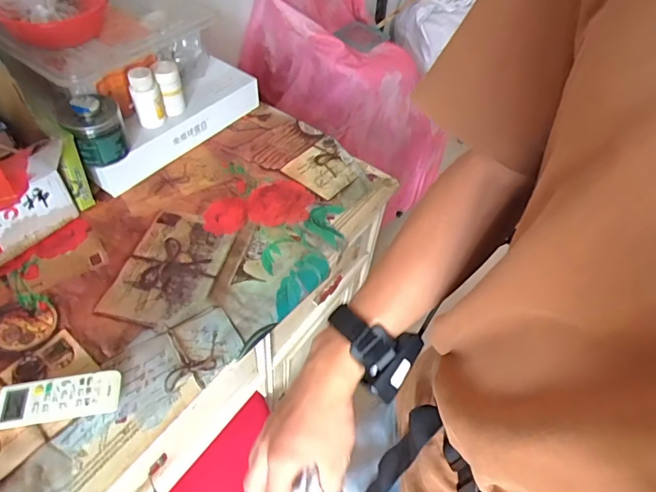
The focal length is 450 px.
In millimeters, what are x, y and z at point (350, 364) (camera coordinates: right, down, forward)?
(20, 102, 387)

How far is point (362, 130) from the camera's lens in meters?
1.187

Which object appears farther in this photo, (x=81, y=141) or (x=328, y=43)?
(x=328, y=43)

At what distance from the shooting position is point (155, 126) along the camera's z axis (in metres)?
0.749

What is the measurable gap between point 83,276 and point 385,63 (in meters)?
0.940

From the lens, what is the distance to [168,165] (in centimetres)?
77.1

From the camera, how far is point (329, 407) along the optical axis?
381 mm

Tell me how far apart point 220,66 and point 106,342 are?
0.552 m

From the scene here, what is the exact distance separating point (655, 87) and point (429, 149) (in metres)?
1.262

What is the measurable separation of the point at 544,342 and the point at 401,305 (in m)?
0.153

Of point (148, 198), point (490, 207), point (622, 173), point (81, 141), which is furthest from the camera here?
point (148, 198)

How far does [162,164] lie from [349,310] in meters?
0.517

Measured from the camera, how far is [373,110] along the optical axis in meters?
1.167

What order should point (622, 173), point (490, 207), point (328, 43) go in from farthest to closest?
point (328, 43) → point (490, 207) → point (622, 173)

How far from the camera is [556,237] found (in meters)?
0.205

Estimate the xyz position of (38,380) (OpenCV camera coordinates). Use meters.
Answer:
(-0.330, 0.154, 0.510)

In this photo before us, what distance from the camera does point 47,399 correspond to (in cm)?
50.3

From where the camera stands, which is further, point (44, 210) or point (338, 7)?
point (338, 7)

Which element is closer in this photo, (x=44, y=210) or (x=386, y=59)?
(x=44, y=210)

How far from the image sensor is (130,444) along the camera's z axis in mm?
498

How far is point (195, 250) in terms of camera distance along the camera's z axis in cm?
66.6

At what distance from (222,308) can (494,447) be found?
0.428 metres

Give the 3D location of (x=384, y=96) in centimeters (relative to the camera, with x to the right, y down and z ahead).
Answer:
(14.8, -39.2, 117.1)
